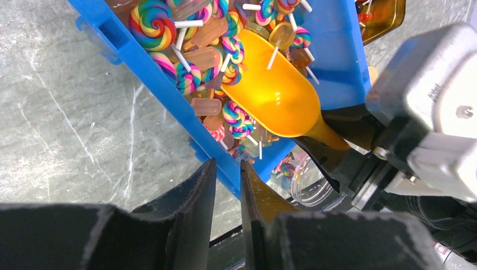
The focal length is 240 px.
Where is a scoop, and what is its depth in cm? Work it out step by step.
Position in the image: (274, 93)
Edge pixels: (261, 124), (305, 78)
Span in pixels = √((305 − 261)² + (124 − 78)²) = 64 px
Real span ≈ 5.9 cm
Depth = focal length × real span ÷ span in pixels = 240 × 5.9 ÷ 64 = 22.1 cm
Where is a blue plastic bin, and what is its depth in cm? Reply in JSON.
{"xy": [338, 67], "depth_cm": 21.7}
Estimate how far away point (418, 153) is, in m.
0.095
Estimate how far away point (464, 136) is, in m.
0.090
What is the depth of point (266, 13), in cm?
18.5
